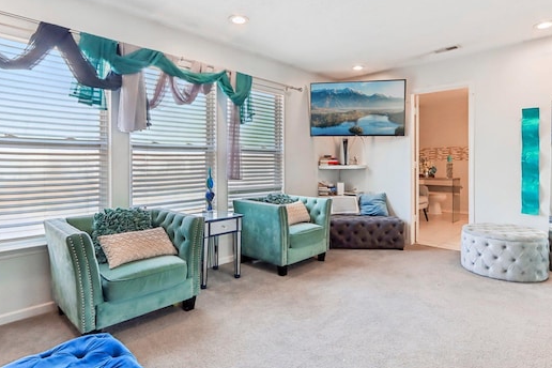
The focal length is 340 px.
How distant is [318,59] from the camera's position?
14.9 feet

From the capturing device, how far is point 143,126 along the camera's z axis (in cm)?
324

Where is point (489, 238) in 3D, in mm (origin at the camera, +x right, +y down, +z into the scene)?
(2219, 559, 3367)

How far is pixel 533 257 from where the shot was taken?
10.5ft

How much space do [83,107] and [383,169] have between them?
400cm

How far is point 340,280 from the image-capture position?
3435mm

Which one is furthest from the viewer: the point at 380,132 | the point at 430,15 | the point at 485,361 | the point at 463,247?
the point at 380,132

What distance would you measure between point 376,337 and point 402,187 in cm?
303

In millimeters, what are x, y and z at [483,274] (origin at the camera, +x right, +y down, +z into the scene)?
(2171, 944, 3419)

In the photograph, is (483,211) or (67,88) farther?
(483,211)

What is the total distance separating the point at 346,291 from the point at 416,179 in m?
2.56

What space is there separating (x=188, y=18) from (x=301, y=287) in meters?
2.86

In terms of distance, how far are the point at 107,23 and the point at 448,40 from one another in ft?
11.8

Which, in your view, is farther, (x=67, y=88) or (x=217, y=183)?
(x=217, y=183)

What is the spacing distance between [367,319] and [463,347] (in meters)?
0.67

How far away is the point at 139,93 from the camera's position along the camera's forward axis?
3200mm

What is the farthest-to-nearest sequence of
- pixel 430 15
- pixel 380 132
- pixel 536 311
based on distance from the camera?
pixel 380 132 → pixel 430 15 → pixel 536 311

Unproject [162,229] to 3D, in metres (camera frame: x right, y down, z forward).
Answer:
(-0.96, 0.38, 2.98)

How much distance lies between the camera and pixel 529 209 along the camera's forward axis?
3.79 meters

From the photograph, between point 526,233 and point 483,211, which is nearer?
point 526,233

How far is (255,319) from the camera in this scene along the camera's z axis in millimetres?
2647

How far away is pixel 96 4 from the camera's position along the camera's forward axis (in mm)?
3048

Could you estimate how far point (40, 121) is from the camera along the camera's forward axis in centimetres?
282
